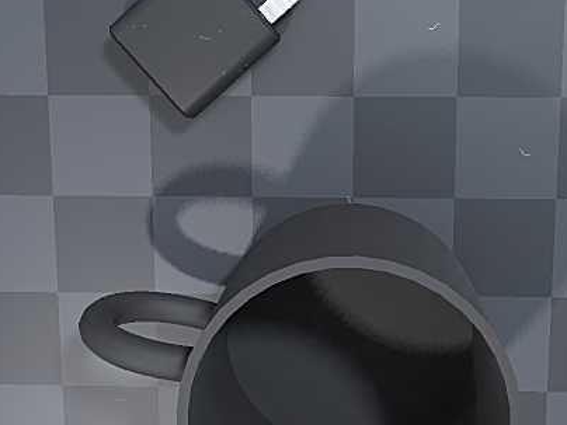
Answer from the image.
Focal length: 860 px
**Question:** How far are the mug at pixel (337, 368) and the plug at pixel (202, 25) from each other?
**Answer:** 12.5 centimeters

**Question:** what's the real distance point (52, 178) to point (63, 145)
**Answer:** 1.3 centimeters

**Question:** how far away is the mug at pixel (337, 368) from the camera in this shot
**Answer:** 30.0 centimeters

**Question:** Measure the straight-line distance from point (296, 154) to point (348, 417).
**Answer:** 9.5 centimeters

**Question:** What depth does the camera see point (63, 145) at?
**Answer:** 29.7 centimeters

**Question:** Is the plug at pixel (202, 25) more in the foreground than point (171, 414)? Answer yes or no.
**Answer:** yes

**Question:** Range to point (496, 310)?
**Answer:** 29.6 centimeters

